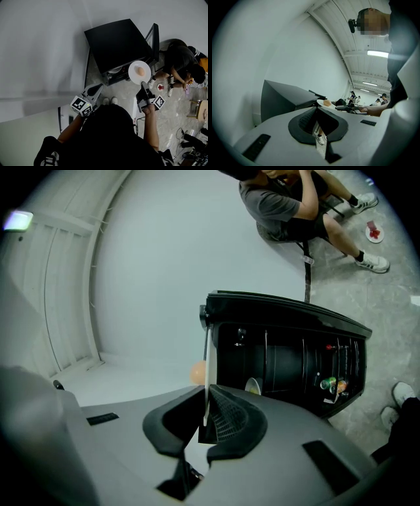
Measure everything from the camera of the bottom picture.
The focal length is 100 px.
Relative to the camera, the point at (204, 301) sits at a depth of 0.81 meters.
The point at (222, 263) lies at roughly 0.72 meters from the camera.
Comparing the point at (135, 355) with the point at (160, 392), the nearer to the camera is the point at (160, 392).
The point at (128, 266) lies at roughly 0.74 meters from the camera.
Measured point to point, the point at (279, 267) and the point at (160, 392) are 1.60 meters apart.
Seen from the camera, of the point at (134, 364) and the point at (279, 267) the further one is the point at (134, 364).
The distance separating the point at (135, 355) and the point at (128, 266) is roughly 1.03 meters.
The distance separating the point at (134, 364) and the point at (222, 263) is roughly 1.48 meters.
